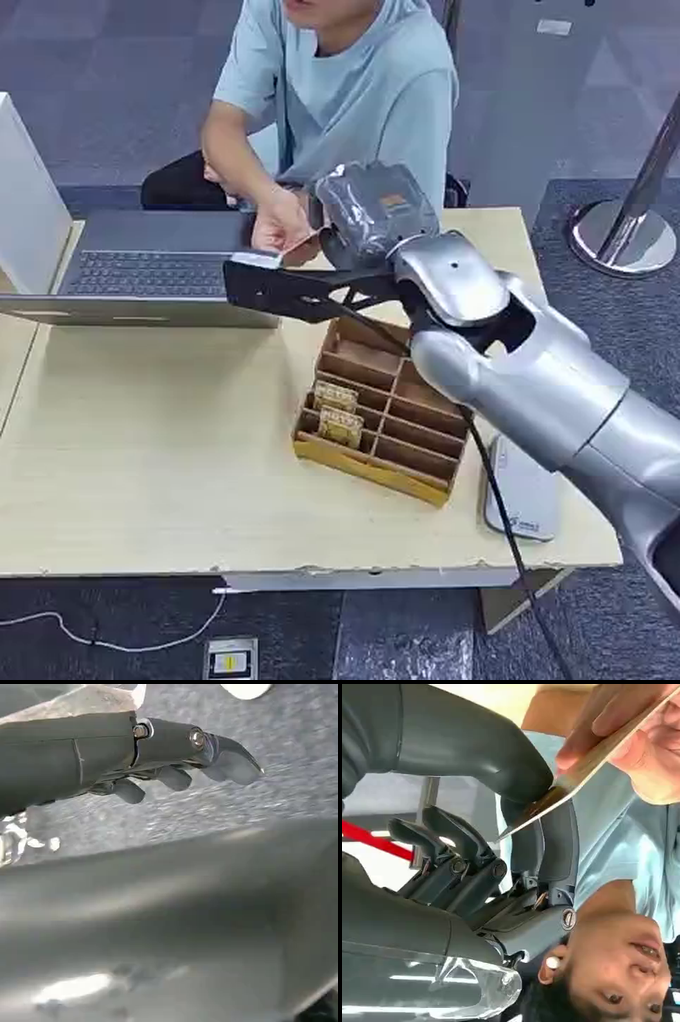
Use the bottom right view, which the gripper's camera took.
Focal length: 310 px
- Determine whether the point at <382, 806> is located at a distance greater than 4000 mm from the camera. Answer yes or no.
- No.
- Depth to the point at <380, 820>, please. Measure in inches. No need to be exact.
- It's about 123 in away.
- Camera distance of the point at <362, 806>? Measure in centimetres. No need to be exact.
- Roughly 298 cm from the viewpoint.
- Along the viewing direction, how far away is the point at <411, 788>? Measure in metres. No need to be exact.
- Close to 2.59 m.
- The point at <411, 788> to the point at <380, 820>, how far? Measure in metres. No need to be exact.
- ~0.74 m
